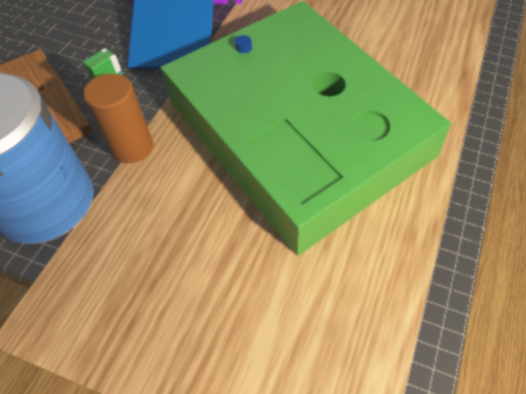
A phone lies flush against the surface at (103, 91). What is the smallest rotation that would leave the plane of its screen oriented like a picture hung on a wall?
About 90 deg

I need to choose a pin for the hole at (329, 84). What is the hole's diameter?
About 0.028 meters

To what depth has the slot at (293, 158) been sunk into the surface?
About 0.003 meters

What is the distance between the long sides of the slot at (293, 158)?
About 0.038 meters

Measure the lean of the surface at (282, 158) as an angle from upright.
About 90 deg

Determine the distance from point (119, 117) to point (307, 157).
About 0.144 meters

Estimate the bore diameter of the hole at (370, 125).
About 0.031 meters

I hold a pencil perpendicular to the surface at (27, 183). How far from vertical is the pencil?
About 90 deg

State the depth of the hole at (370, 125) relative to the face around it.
About 0.004 meters

